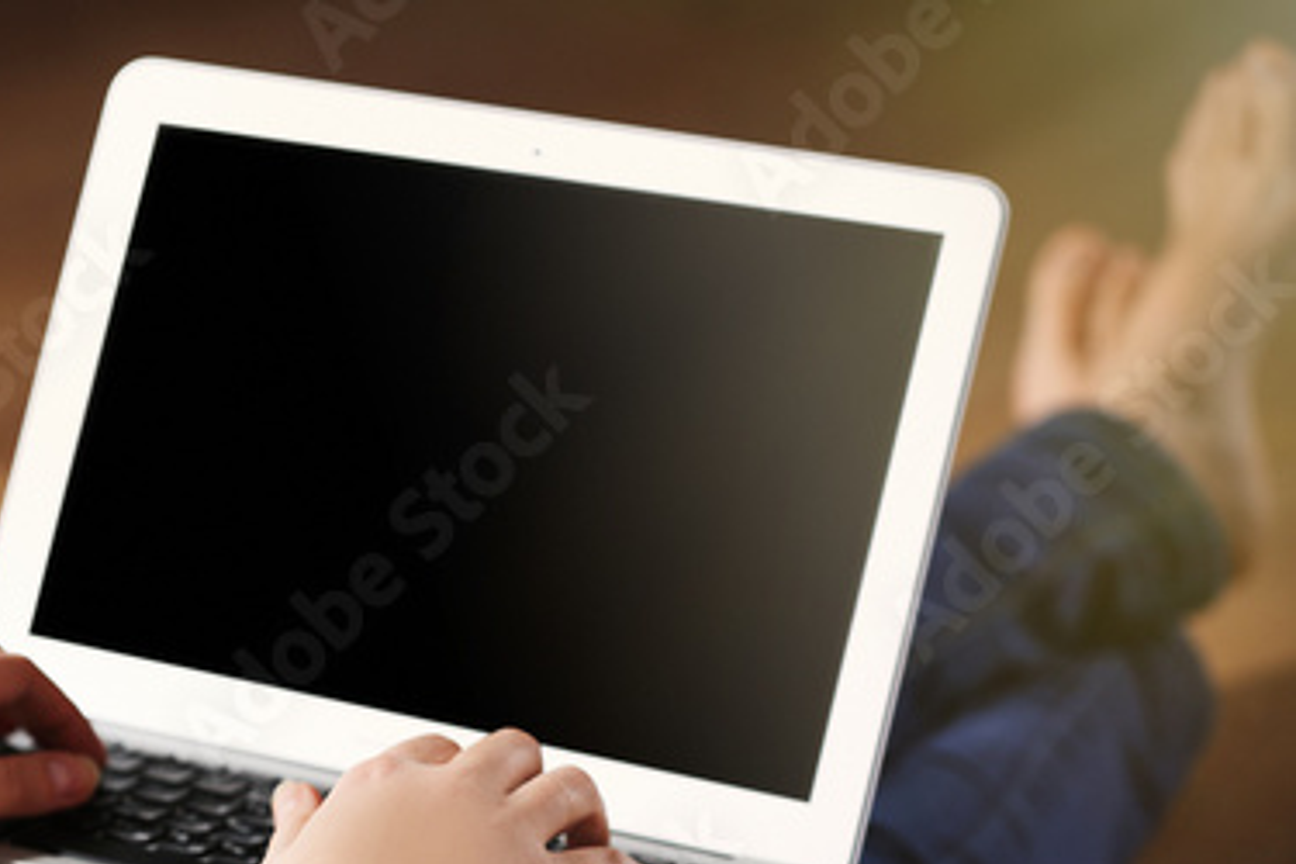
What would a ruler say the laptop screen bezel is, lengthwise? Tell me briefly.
Taking its longest dimension, the laptop screen bezel measures about 0.293 m.

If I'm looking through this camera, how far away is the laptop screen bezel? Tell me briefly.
Seen from the camera, the laptop screen bezel lies at a depth of 1.062 m.

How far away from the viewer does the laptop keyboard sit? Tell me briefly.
In camera coordinates, the laptop keyboard has a depth of 0.996 m.

